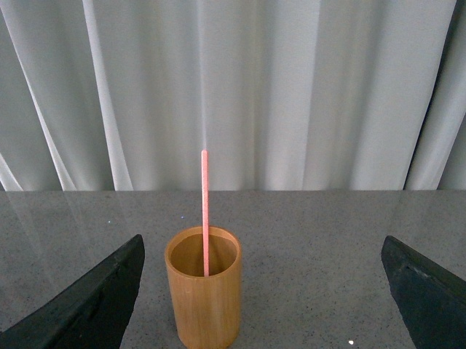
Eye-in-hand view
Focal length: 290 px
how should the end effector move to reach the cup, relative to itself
Left by 3.5 cm / down by 18.7 cm / forward by 11.5 cm.
